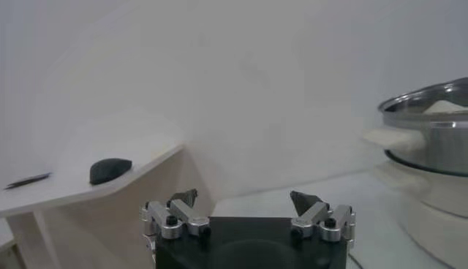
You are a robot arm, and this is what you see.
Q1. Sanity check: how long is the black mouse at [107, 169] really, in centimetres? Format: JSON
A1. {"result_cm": 8.9}

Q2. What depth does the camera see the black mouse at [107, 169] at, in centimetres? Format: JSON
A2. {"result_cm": 47.8}

